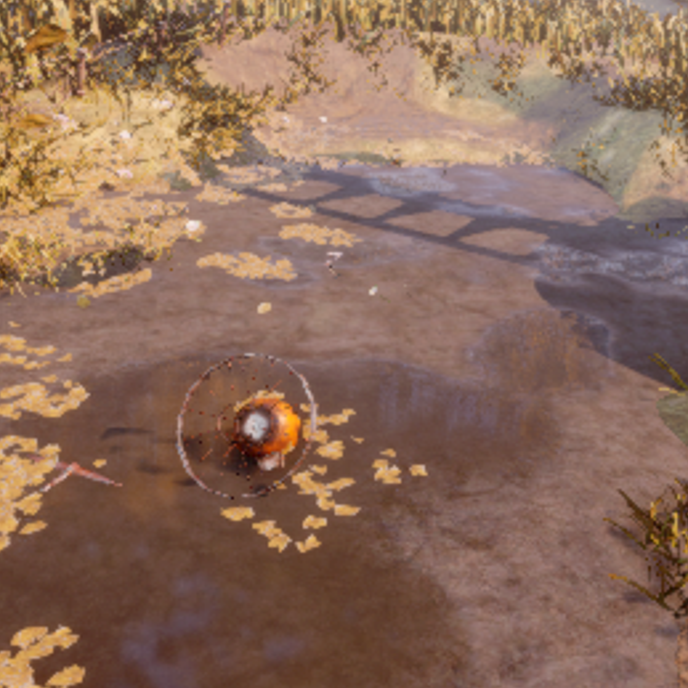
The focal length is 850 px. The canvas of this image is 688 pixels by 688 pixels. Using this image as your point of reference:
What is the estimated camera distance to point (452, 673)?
197 inches

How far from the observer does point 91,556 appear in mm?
6033

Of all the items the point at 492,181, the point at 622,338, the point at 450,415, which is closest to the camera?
the point at 450,415

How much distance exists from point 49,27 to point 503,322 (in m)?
5.09

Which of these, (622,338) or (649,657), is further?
(622,338)

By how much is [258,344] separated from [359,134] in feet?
28.6

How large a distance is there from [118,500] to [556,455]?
10.5ft

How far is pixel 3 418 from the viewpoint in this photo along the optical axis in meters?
7.56

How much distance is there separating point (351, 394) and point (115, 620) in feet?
9.44

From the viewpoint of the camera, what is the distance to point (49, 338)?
8.86 m

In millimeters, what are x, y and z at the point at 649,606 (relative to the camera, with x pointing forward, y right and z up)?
(5337, 1942, -1646)

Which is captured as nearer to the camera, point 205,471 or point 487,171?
point 205,471

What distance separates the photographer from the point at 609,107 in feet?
54.2

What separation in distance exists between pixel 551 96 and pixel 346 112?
4546 mm

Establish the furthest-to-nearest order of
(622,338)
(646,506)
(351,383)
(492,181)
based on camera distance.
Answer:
1. (492,181)
2. (622,338)
3. (351,383)
4. (646,506)

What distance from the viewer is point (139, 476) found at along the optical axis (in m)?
6.79

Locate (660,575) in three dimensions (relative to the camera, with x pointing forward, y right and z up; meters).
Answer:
(5.35, 2.02, -1.46)

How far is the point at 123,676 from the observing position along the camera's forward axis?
5155 millimetres

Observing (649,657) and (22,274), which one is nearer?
(649,657)

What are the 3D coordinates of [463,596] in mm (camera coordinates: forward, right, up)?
(5521, 791, -1537)

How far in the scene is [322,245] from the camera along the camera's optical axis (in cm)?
1138

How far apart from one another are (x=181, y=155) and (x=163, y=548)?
30.3 feet

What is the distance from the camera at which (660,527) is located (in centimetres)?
592
